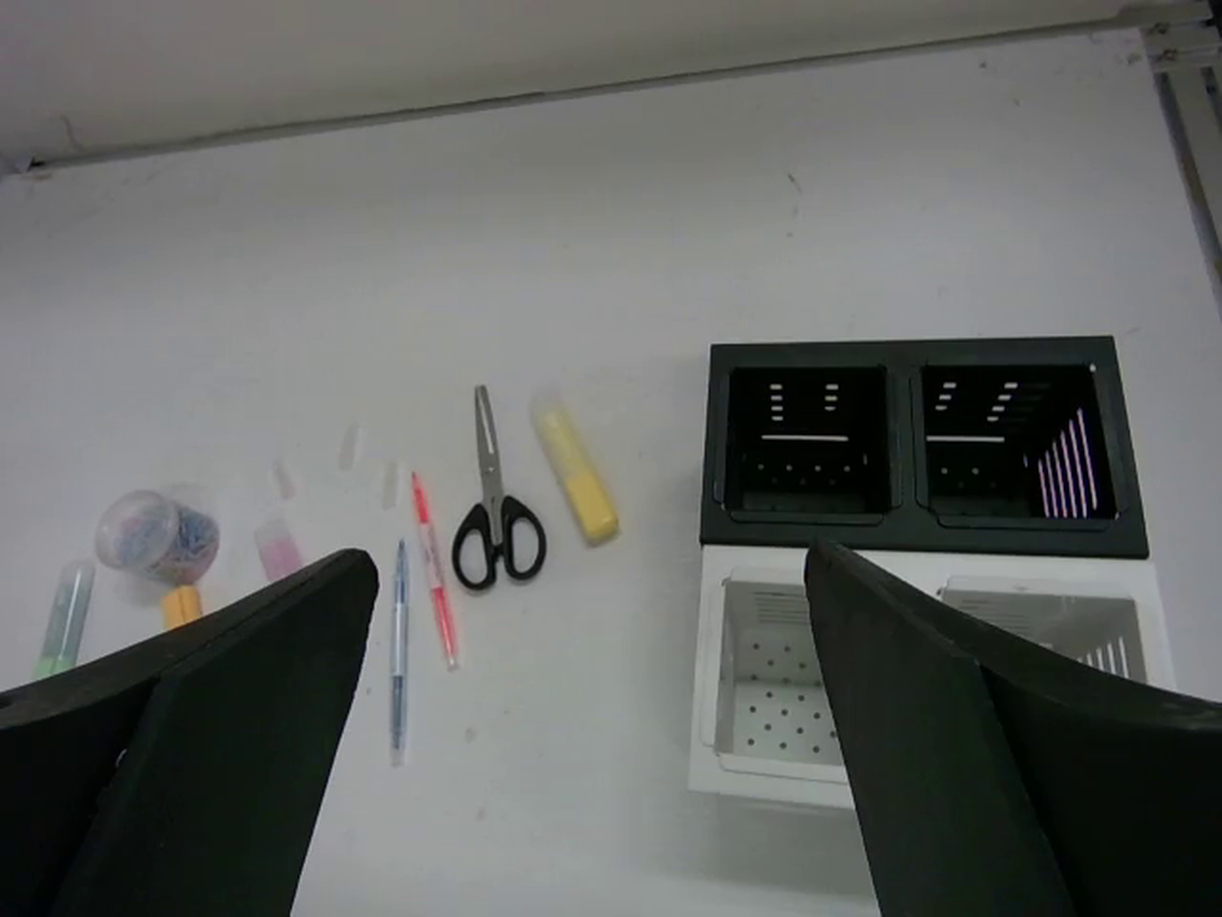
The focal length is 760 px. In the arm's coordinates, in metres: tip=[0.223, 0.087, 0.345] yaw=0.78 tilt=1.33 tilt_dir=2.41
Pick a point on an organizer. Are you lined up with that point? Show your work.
Organizer: pixel (799, 444)
Going straight down, the gripper lands at: (705, 706)
Offset right in the image ~ 0.055 m
Offset up in the image ~ 0.161 m
Image right, in the arm's axes = (cos(yaw), sin(yaw)) = (cos(0.78), sin(0.78)) = (0.711, 0.703)
Image up, in the arm's axes = (-sin(yaw), cos(yaw)) = (-0.703, 0.711)
Move = offset right * image right + offset up * image up = 0.055 * (0.711, 0.703) + 0.161 * (-0.703, 0.711) = (-0.074, 0.153) m
Goal = tip + move = (0.223, 0.087) + (-0.074, 0.153) = (0.149, 0.240) m
Length of the move = sqrt((-0.074)**2 + 0.153**2) = 0.170 m
Lined up (within 0.02 m)? 0.170 >= 0.02, so no
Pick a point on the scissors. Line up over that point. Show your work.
Scissors: pixel (493, 507)
Going straight down, the gripper lands at: (705, 706)
Offset right in the image ~ -0.151 m
Offset up in the image ~ 0.153 m
Image right, in the arm's axes = (cos(yaw), sin(yaw)) = (cos(0.78), sin(0.78)) = (0.711, 0.703)
Image up, in the arm's axes = (-sin(yaw), cos(yaw)) = (-0.703, 0.711)
Move = offset right * image right + offset up * image up = -0.151 * (0.711, 0.703) + 0.153 * (-0.703, 0.711) = (-0.215, 0.003) m
Goal = tip + move = (0.223, 0.087) + (-0.215, 0.003) = (0.008, 0.090) m
Length of the move = sqrt((-0.215)**2 + 0.003**2) = 0.215 m
Lined up before moving (within 0.02 m)? 0.215 >= 0.02, so no
